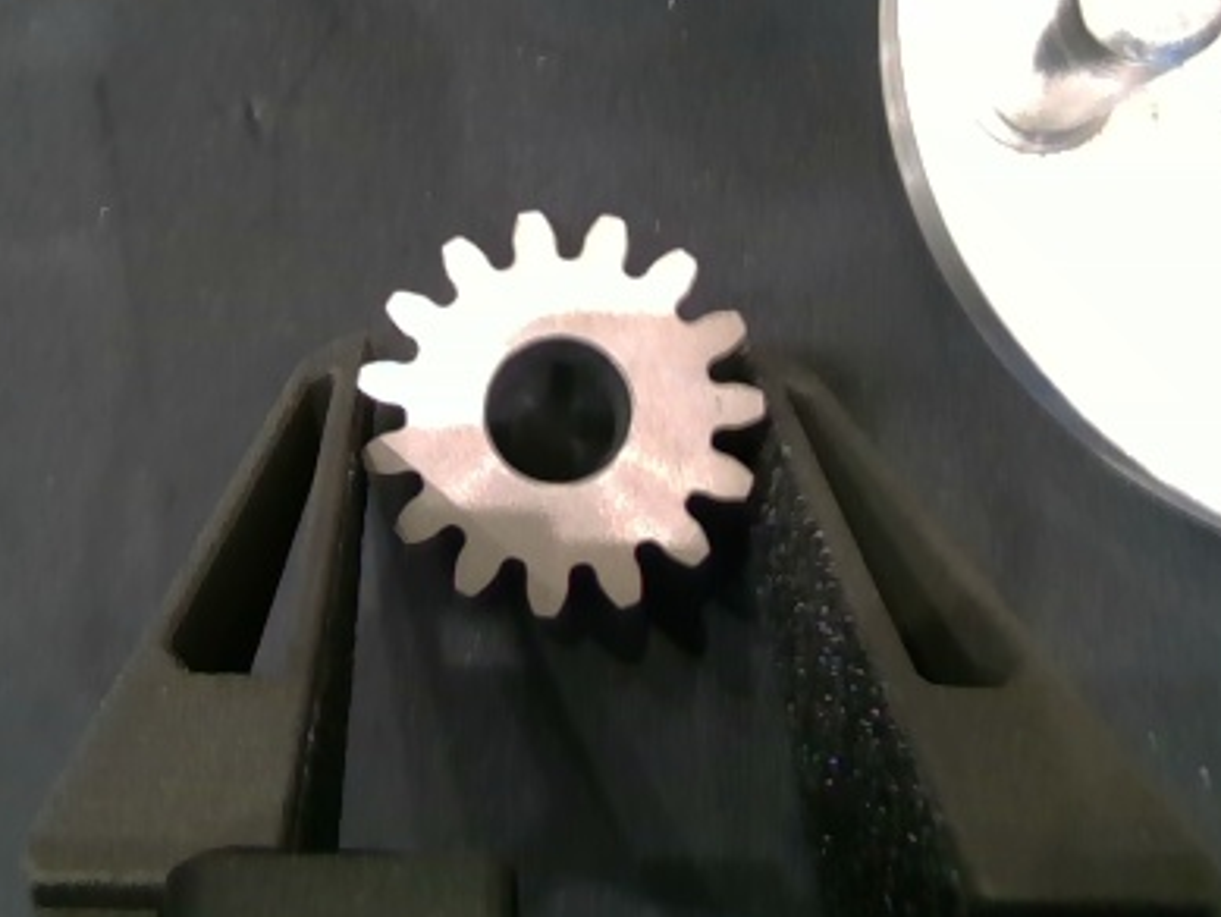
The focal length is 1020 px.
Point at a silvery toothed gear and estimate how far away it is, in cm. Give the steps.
Location: (629, 400)
Endpoints: (406, 424), (760, 394)
Apparent span = √((760 − 406)² + (424 − 394)²) = 355 px
Physical span ≈ 3.9 cm
Distance from the camera = focal length × physical span ÷ apparent span = 1020 × 3.9 ÷ 355 = 11.2 cm
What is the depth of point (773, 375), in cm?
11.6
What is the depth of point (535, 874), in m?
0.128
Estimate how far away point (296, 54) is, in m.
0.136
